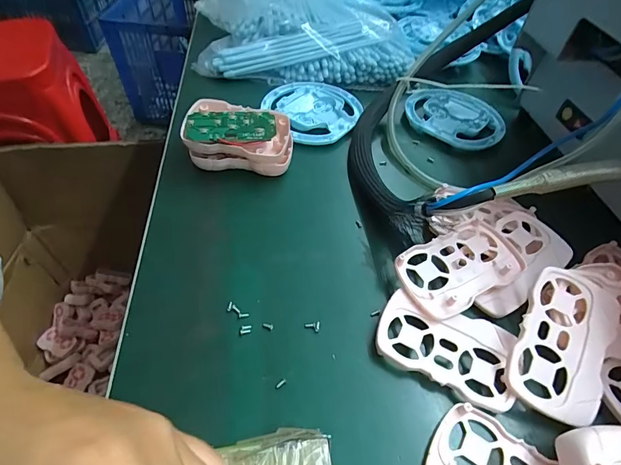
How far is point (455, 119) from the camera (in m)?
0.40
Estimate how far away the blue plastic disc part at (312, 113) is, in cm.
39.9
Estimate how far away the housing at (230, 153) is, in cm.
34.4
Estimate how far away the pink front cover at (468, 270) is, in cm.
27.2
